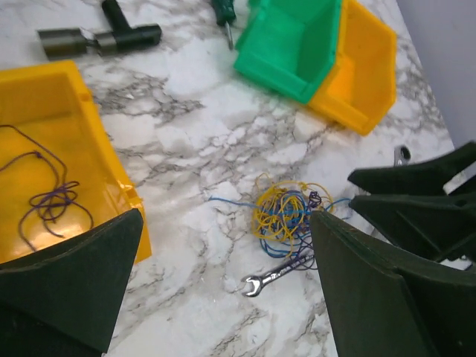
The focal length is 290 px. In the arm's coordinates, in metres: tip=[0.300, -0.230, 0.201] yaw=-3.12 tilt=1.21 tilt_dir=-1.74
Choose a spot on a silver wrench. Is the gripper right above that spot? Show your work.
Silver wrench: pixel (258, 282)
Going straight down, the gripper lands at: (155, 245)
Error right in the picture ≈ 0.124 m
Error up in the picture ≈ -0.040 m
Picture right, in the arm's axes = (cos(yaw), sin(yaw)) = (cos(-3.12), sin(-3.12)) = (-1.000, -0.022)
Picture up, in the arm's axes = (-sin(yaw), cos(yaw)) = (0.022, -1.000)
Move = error right × picture right + error up × picture up = 0.124 × (-1.000, -0.022) + (-0.040) × (0.022, -1.000) = (-0.125, 0.037) m
New position = tip + move = (0.300, -0.230) + (-0.125, 0.037) = (0.175, -0.193) m
Distance to move = √((-0.125)² + 0.037²) = 0.130 m
Lined up (within 0.02 m)? 0.130 ≥ 0.02, so no
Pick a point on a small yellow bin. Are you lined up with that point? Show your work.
Small yellow bin: pixel (355, 94)
Going straight down, the gripper lands at: (155, 245)
Error right in the picture ≈ 0.315 m
Error up in the picture ≈ 0.263 m
Picture right, in the arm's axes = (cos(yaw), sin(yaw)) = (cos(-3.12), sin(-3.12)) = (-1.000, -0.022)
Picture up, in the arm's axes = (-sin(yaw), cos(yaw)) = (0.022, -1.000)
Move = error right × picture right + error up × picture up = 0.315 × (-1.000, -0.022) + 0.263 × (0.022, -1.000) = (-0.309, -0.270) m
New position = tip + move = (0.300, -0.230) + (-0.309, -0.270) = (-0.009, -0.500) m
Distance to move = √((-0.309)² + (-0.270)²) = 0.410 m
Lined up (within 0.02 m)? 0.410 ≥ 0.02, so no
